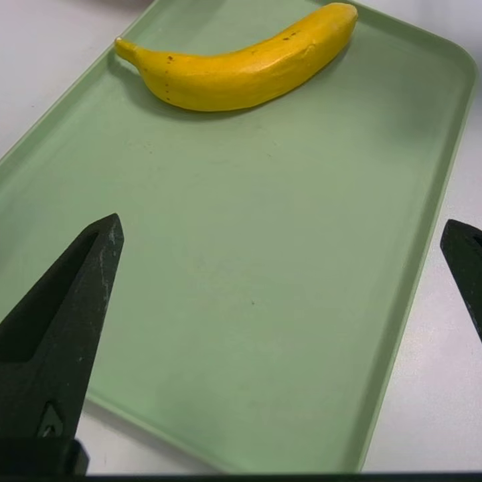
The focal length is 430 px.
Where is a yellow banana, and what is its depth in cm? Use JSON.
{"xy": [237, 67], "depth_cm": 29.9}
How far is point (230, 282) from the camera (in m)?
0.266
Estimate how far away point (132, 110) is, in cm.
31.8
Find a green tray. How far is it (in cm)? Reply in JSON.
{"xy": [224, 268], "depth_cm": 27.0}
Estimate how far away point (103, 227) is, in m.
0.112
